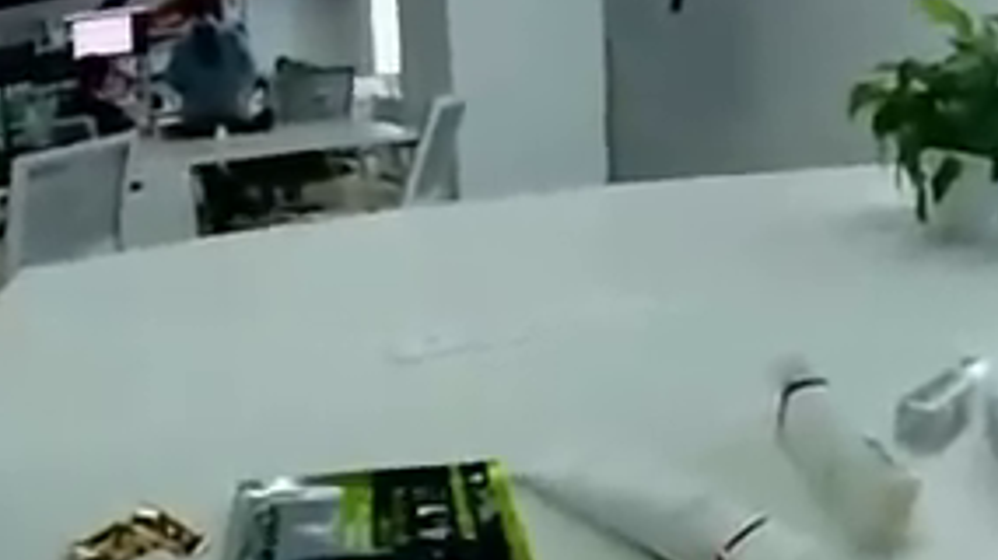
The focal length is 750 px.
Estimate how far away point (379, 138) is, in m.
2.706
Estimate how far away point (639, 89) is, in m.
3.959
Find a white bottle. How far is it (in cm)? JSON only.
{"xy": [849, 470], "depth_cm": 34.5}
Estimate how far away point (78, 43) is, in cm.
461.6
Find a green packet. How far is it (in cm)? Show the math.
Location: (390, 540)
Opposite edges: (224, 550), (521, 530)
Apparent span = sqrt((521 - 224)^2 + (550 - 530)^2) = 298 px
Physical span ≈ 16.0 cm
Distance from the camera = focal length * physical span / apparent span = 750 * 16.0 / 298 = 40.3 cm
